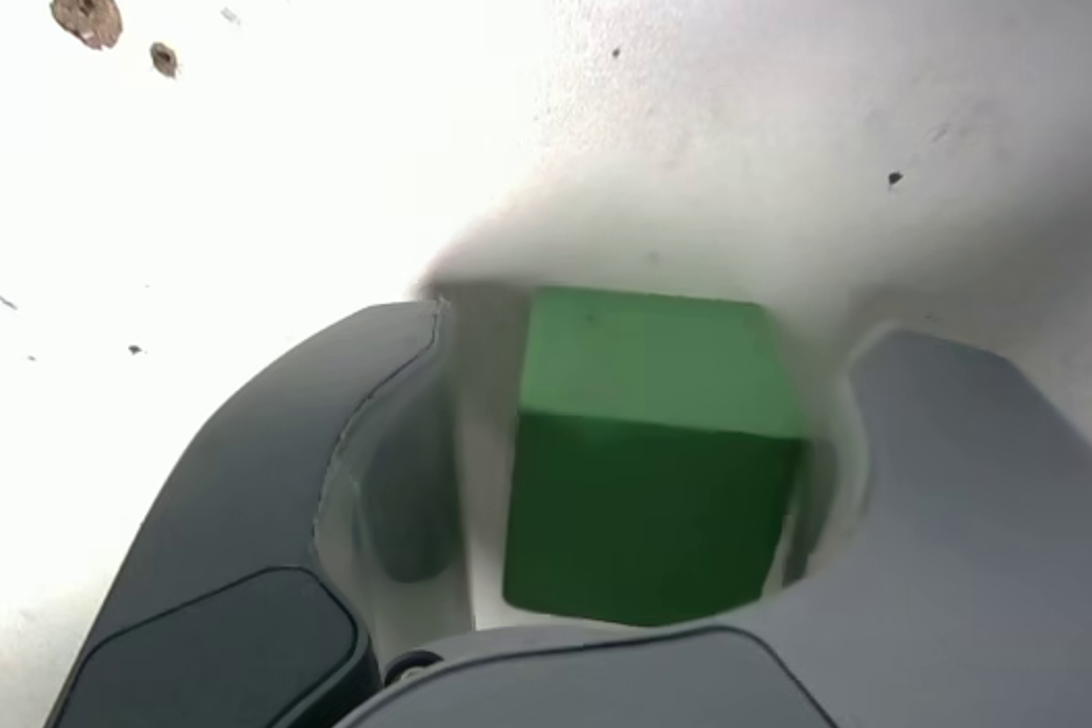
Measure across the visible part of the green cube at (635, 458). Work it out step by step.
Actual size ≈ 4.0 cm
Edge pixels: (515, 448), (801, 473)
Size in pixels = sqrt((801 - 515)^2 + (473 - 448)^2) = 287 px
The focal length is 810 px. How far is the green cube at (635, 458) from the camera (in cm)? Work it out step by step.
Depth = focal length * actual size / size in pixels = 810 * 4.0 / 287 = 11.3 cm
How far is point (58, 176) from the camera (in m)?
0.149
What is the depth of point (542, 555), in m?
0.124
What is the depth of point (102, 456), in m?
0.185
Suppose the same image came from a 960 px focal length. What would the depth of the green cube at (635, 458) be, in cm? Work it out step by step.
Depth = focal length * actual size / size in pixels = 960 * 4.0 / 287 = 13.4 cm
